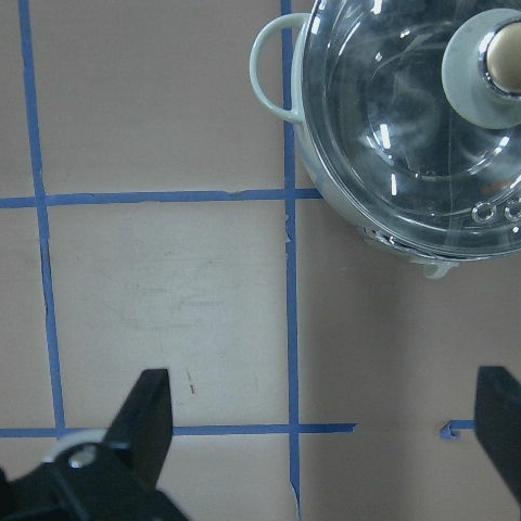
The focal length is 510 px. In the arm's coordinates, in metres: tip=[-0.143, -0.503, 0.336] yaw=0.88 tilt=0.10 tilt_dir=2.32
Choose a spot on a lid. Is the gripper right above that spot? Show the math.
Lid: at (446, 162)
Spot straight below the gripper: (301, 260)
Offset right in the image ≈ 0.115 m
Offset up in the image ≈ 0.086 m
Image right, in the arm's axes = (cos(yaw), sin(yaw)) = (cos(0.88), sin(0.88)) = (0.637, 0.771)
Image up, in the arm's axes = (-sin(yaw), cos(yaw)) = (-0.771, 0.637)
Move = offset right × image right + offset up × image up = 0.115 × (0.637, 0.771) + 0.086 × (-0.771, 0.637) = (0.007, 0.143) m
Target = tip + move = (-0.143, -0.503) + (0.007, 0.143) = (-0.136, -0.360) m
Length of the move = √(0.007² + 0.143²) = 0.143 m
Lined up (within 0.02 m)? 0.143 ≥ 0.02, so no
